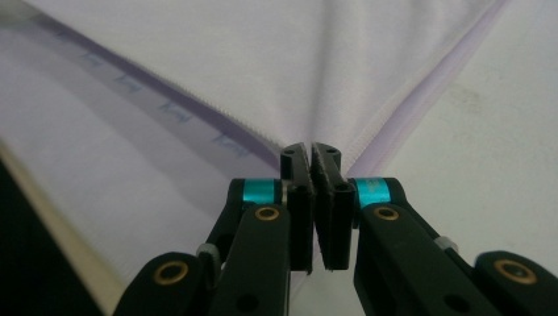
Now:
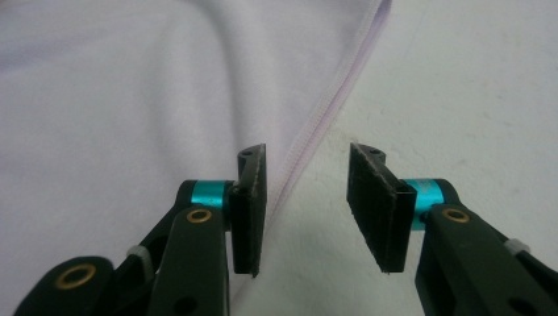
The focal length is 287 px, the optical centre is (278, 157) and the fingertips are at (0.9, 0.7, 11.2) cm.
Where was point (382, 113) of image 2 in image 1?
[500, 78]
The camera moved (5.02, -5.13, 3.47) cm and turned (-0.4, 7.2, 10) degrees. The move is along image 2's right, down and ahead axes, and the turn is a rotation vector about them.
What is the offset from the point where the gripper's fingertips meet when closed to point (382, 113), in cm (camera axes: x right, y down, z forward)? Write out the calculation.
In image 1: (500, 78)
Lens distortion: small
With the camera's turn undone = (500, 78) rotated by (0.4, -7.2, -10) degrees = (432, 51)
Shift in y = 51 - 113 = -62 px
Pixels from centre = 51 - 157 = -106 px
Depth = (focal length · move down - pixels from centre · move ahead) / shift = (287 · (-5.13) - (-106) · 3.47) / (-62) = (-1472.31 - (-367.82)) / (-62) = -1104.49 / (-62) = 17.8 cm
Right of the camera = (x - centre x) · depth / focal length = (382 - 278) · 17.8 / 287 = 6.5 cm
Down from the camera = (y - centre y) · depth / focal length = (113 - 157) · 17.8 / 287 = -2.7 cm
From the fingertips = (right, down, depth) - fingertips = (6.5, -2.7, 17.8) - (0.9, 0.7, 11.2) = (5.6, -3.4, 6.6) cm
If I closed now, would that point be between the fingertips? no
